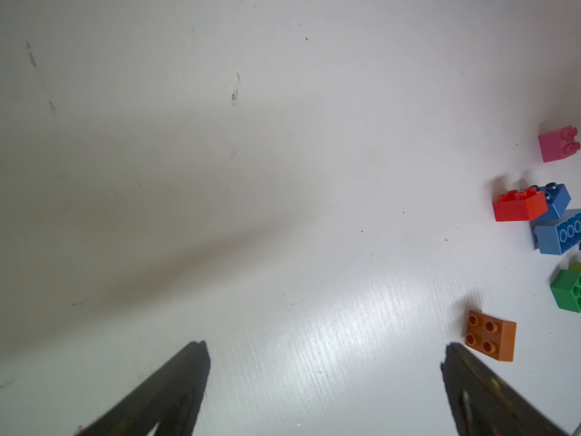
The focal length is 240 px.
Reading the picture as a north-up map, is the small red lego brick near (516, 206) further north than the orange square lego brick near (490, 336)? Yes.
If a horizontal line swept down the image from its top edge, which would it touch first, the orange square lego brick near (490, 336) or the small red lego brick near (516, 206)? The small red lego brick.
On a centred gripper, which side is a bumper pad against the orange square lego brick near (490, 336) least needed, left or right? Left.
